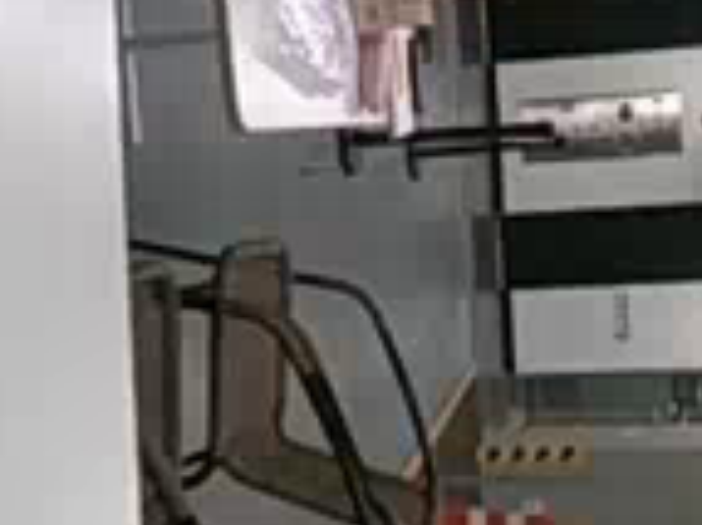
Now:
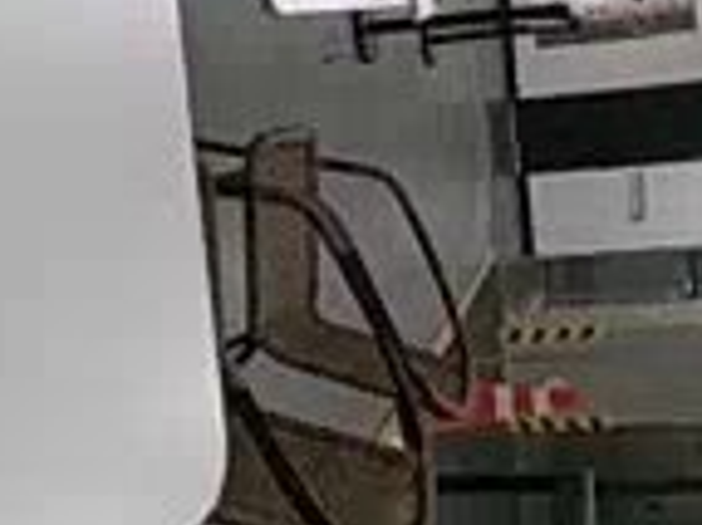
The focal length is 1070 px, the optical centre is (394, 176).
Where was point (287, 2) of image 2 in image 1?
[255, 118]
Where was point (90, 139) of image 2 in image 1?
[7, 267]
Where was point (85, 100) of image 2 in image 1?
[5, 225]
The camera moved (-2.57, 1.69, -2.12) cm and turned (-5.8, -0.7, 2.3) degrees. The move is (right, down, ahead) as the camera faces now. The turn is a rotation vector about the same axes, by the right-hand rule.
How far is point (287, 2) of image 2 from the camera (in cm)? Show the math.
Match in image 1: (255, 118)
Lens distortion: small
Without the rotation = (255, 118) rotated by (5.8, 0.7, -2.3) degrees = (262, 14)
Disparity in x = 262 - 287 = -25 px
Pixels from centre = 262 - 394 = -132 px
Depth = (focal length * move right - pixels from centre * move ahead) / disparity = (1070 * (-2.57) - (-132) * (-2.12)) / (-25) = (-2749.9 - 279.84) / (-25) = -3029.74 / (-25) = 121.2 cm
